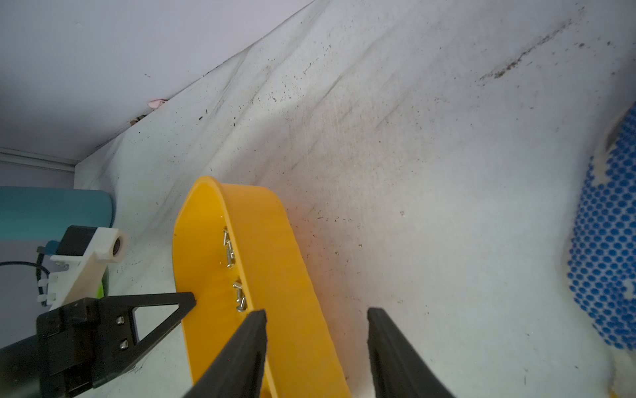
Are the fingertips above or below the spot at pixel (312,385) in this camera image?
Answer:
The fingertips appear above the spot at pixel (312,385) in the camera image.
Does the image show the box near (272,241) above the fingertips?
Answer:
Yes.
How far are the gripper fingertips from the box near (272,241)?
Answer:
The fingertips are 8.9 cm from the box near (272,241).
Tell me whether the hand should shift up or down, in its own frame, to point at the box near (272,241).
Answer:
In the tool frame, pointing straight at the box near (272,241) requires the gripper to move down.
